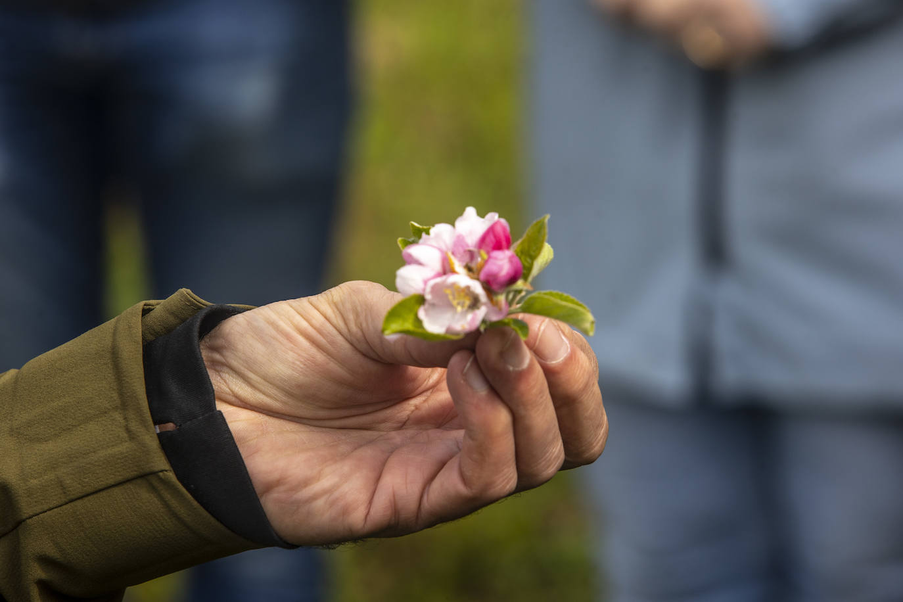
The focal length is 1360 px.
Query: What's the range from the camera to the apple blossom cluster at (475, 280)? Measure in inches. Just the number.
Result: 16.8
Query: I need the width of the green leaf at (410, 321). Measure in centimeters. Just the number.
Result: 1.3
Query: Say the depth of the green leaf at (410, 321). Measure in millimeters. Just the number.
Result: 423
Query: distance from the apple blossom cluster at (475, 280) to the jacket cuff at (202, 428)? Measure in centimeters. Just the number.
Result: 11.8
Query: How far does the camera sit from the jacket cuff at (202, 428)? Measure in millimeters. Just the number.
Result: 475
